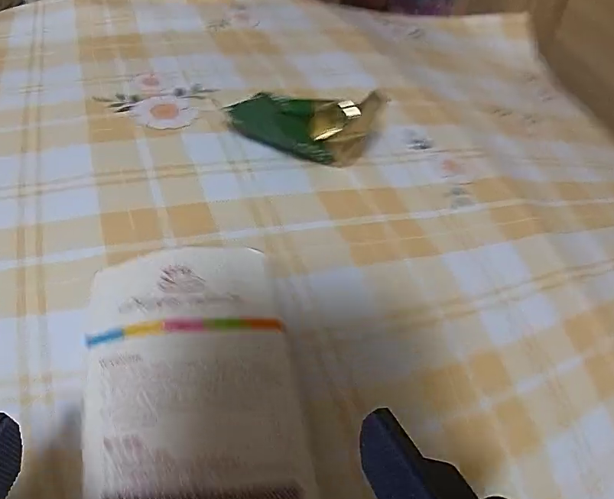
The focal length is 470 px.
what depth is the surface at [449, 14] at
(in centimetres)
about 62 cm

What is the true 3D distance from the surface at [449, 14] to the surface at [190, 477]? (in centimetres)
about 70 cm

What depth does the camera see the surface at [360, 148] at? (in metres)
about 0.27 m

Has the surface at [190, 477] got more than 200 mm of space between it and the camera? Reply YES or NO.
NO

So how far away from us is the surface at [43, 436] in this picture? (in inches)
about 5 in

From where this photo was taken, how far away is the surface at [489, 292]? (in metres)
about 0.22 m

